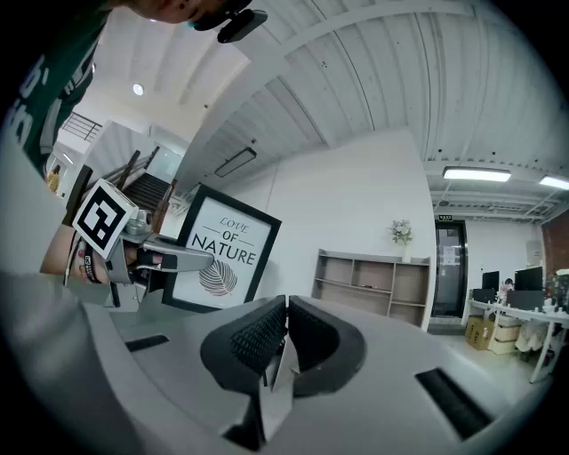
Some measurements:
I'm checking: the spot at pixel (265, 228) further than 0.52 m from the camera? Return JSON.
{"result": false}
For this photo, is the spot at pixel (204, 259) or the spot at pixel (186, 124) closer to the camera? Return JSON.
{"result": "spot at pixel (204, 259)"}
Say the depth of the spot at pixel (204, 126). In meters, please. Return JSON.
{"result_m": 1.26}
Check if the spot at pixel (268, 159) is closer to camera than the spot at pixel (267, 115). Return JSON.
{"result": false}
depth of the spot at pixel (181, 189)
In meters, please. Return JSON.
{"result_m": 3.26}
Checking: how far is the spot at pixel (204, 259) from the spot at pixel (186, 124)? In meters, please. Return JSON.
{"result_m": 2.61}
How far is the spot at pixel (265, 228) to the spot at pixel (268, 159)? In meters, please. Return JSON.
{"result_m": 2.07}
